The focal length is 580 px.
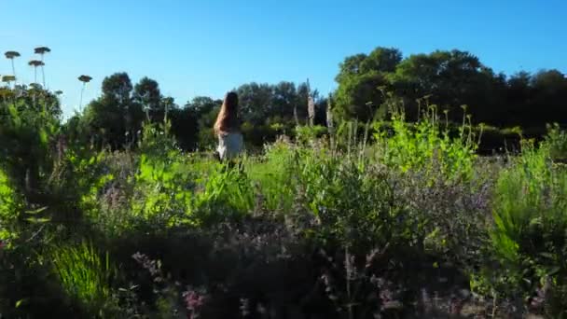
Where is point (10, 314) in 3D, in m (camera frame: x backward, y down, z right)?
(-2.43, 0.65, -1.15)

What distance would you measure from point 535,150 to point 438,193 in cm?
550

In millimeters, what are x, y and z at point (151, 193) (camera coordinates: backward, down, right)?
(-3885, 229, -886)

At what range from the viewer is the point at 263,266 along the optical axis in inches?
112

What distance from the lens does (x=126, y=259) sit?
2.99 metres

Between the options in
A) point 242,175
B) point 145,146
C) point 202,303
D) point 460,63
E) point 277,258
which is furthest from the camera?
point 460,63

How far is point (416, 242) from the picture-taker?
307 centimetres

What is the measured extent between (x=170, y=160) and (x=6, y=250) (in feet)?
5.24

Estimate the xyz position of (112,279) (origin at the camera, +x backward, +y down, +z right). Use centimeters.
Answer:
(-286, 59, -85)

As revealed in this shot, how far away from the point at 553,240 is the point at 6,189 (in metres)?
2.79

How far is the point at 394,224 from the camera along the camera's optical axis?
3.06m

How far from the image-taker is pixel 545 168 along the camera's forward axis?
15.7 feet

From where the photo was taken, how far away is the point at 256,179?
16.4 ft

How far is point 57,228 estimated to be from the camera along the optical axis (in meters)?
3.16

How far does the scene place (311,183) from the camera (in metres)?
3.50

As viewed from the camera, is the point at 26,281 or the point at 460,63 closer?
the point at 26,281

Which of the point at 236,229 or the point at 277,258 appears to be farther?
the point at 236,229

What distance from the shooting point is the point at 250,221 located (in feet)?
12.4

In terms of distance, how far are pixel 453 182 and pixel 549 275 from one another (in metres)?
1.21

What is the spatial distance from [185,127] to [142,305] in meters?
39.7

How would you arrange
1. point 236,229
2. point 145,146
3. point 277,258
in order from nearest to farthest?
point 277,258
point 236,229
point 145,146

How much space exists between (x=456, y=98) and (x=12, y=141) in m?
43.9

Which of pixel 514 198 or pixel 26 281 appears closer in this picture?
pixel 26 281
